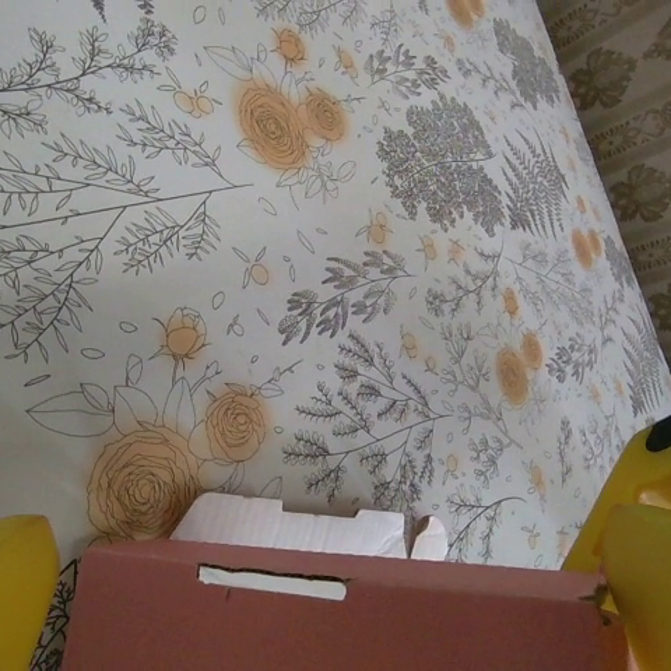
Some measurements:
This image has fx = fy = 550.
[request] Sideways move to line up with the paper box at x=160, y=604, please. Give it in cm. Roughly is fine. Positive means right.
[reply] -4
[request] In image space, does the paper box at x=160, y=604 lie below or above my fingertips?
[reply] below
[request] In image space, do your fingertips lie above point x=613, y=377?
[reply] no
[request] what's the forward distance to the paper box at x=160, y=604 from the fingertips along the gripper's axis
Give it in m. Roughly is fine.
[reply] 0.02
